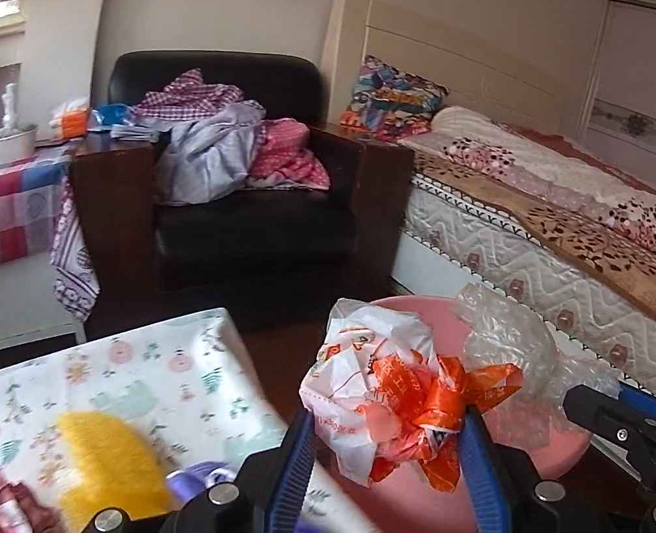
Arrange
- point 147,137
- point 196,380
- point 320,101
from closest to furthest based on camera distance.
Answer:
point 196,380, point 147,137, point 320,101

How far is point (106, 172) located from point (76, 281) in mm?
248

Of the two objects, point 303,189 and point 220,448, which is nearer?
point 220,448

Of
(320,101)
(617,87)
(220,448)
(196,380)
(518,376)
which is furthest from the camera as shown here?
(617,87)

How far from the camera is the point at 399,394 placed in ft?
0.362

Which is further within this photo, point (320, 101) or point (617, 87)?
point (617, 87)

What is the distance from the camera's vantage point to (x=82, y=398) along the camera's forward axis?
265 mm

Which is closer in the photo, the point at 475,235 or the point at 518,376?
the point at 518,376

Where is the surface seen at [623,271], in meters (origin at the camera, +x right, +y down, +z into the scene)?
(0.614, -0.007, 0.681)

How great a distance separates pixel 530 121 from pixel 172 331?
8.319 feet

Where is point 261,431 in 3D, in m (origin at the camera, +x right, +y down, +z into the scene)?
(-0.049, 0.111, 0.259)

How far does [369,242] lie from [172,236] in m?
0.583

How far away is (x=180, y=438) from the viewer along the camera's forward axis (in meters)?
0.253

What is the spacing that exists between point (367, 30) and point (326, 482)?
171.4 cm

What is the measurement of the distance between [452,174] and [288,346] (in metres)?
0.702

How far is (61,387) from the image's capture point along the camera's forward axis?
10.45 inches

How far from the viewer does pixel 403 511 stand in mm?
246

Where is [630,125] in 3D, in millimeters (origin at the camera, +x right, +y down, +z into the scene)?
(2208, -1168, 2285)

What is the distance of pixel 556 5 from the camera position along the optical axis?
6.485 ft

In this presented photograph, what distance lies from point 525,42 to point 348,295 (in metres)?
2.012

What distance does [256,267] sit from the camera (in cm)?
102.0

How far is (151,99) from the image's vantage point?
1.125 m

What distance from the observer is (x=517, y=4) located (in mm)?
1853
